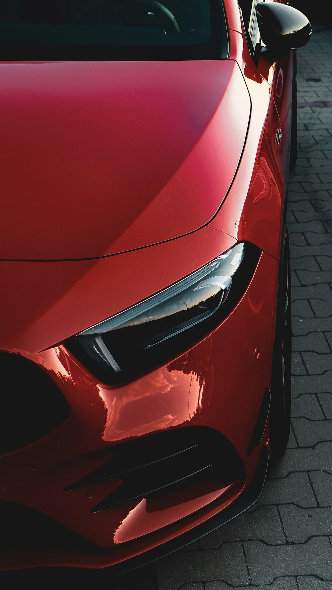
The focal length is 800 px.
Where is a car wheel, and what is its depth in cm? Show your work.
Location: (282, 358)
Endpoints: (277, 459), (286, 229)
Size in pixels = √((286 − 277)² + (459 − 229)²) = 230 px
Actual size ≈ 71.8 cm
Distance from the camera = focal length × actual size ÷ size in pixels = 800 × 71.8 ÷ 230 = 249.7 cm
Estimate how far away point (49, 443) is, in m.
1.89
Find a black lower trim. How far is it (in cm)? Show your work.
Location: (203, 527)
Endpoints: (104, 579), (265, 477)
Size in pixels = √((265 − 104)² + (579 − 477)²) = 191 px
Actual size ≈ 50.7 cm
Distance from the camera = focal length × actual size ÷ size in pixels = 800 × 50.7 ÷ 191 = 212.4 cm
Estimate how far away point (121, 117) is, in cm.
235.1
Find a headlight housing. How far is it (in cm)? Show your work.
Location: (169, 316)
Endpoints: (95, 364), (258, 256)
Size in pixels = √((258 − 95)² + (364 − 256)²) = 196 px
Actual size ≈ 48.1 cm
Distance from the camera = focal length × actual size ÷ size in pixels = 800 × 48.1 ÷ 196 = 196.3 cm
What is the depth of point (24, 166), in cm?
220.6
